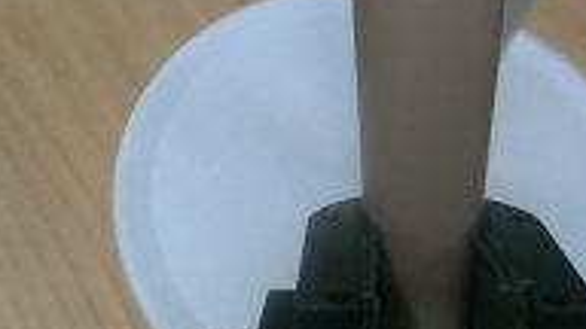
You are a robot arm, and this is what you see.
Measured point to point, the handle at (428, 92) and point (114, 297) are 17 cm apart.
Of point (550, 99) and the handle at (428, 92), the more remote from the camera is point (550, 99).
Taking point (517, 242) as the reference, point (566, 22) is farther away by 24 cm.
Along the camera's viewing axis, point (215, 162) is 25 cm out.
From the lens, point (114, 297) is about 22 cm away.
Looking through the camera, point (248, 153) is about 25 cm away.
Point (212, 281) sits 22 cm from the camera.
